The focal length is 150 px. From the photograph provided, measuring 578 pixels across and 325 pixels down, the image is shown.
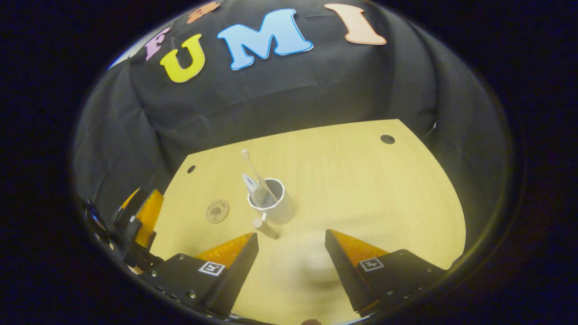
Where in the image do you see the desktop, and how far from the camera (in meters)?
(361, 189), 0.335 meters

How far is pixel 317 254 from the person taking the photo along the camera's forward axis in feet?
0.808

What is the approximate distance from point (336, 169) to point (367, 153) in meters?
0.129

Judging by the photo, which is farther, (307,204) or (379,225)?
(307,204)

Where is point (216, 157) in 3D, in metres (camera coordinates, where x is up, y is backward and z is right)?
(0.046, -0.620, -0.340)

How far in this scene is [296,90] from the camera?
505mm

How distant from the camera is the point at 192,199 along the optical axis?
0.449m

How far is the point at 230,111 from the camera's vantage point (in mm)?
601

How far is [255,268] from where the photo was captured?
0.794ft

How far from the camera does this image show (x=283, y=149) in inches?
21.35

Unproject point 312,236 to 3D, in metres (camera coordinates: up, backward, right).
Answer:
(-0.173, -0.281, 0.050)

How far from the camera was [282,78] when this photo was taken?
1.551ft

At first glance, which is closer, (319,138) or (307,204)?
(307,204)

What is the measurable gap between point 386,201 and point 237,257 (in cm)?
34.1

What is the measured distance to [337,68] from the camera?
40.2 centimetres

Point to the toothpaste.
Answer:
[253,187]

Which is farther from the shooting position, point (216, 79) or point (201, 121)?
point (201, 121)

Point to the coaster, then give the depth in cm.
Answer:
[217,211], 38.7 cm

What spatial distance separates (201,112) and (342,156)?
70.2 centimetres

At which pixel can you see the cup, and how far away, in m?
[274,206], 0.258 m

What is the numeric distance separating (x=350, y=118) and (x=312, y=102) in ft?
0.598
